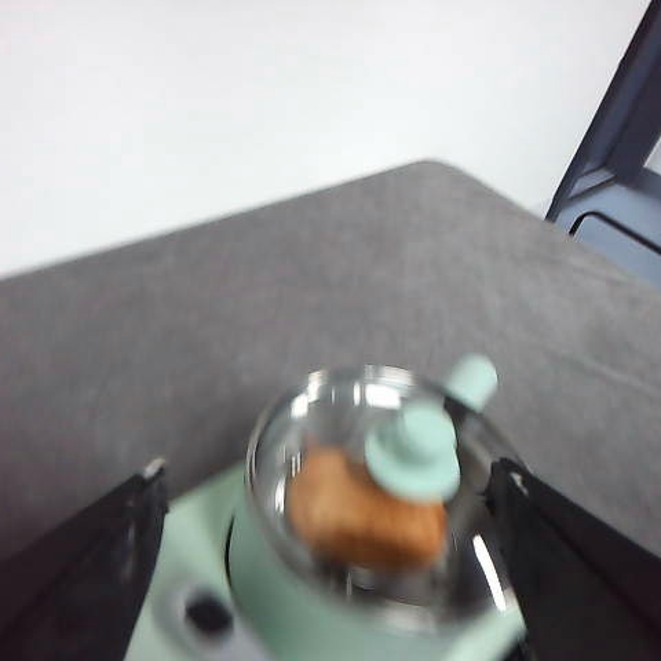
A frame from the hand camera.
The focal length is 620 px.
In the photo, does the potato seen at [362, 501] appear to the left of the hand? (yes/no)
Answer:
no
